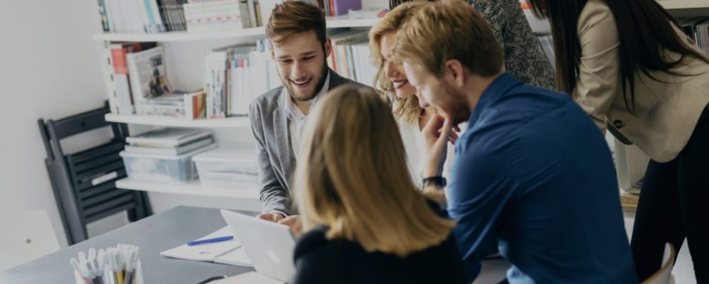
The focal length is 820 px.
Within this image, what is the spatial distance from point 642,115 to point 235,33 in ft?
5.59

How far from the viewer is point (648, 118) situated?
2.21m

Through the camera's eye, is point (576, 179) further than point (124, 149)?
No

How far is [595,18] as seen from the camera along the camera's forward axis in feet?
6.91

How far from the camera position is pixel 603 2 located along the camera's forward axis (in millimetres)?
2115

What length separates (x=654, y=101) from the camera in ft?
7.14

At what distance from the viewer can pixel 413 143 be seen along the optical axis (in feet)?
8.26

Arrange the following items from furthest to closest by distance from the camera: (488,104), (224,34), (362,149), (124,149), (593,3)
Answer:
1. (124,149)
2. (224,34)
3. (593,3)
4. (488,104)
5. (362,149)

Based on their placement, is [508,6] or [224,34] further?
[224,34]

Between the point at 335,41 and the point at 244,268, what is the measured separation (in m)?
1.37

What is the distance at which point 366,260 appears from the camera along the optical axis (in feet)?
4.28

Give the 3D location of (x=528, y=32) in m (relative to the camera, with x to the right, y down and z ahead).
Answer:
(0.53, -0.33, 2.52)

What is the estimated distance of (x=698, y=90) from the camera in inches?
83.1

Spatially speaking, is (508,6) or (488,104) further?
(508,6)

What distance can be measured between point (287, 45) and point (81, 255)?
968mm

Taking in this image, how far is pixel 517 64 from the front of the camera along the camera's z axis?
2.49 meters

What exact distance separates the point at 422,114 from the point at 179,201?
214 cm

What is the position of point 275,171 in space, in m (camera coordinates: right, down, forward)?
(-0.25, 0.09, 2.63)

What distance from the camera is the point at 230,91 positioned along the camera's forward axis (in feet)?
11.7

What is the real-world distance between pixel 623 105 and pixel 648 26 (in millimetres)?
228

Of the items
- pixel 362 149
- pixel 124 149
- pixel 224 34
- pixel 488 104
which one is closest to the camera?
pixel 362 149

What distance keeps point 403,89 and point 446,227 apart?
3.36 ft

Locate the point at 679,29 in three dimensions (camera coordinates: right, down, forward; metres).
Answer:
(0.88, -0.30, 2.23)
